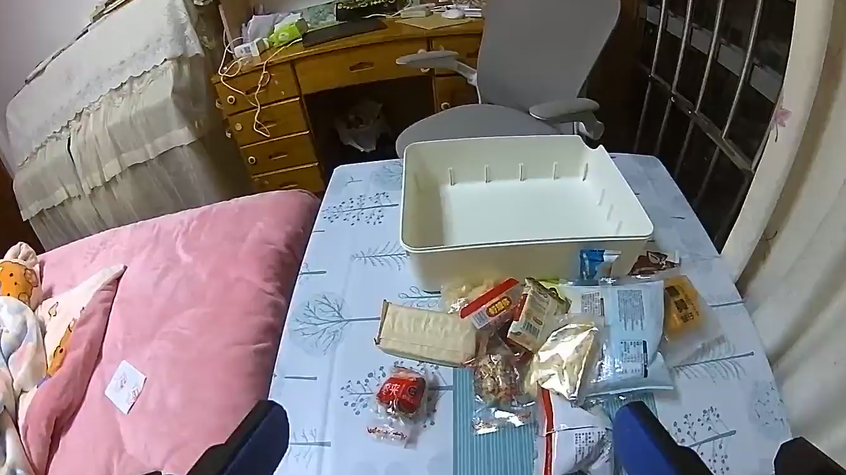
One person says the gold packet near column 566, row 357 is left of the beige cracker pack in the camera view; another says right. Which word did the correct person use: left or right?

right

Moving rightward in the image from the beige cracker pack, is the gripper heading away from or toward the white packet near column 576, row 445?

toward

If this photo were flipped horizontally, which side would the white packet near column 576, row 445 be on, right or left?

left

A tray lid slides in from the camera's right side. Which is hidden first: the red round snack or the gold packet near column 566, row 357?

the gold packet

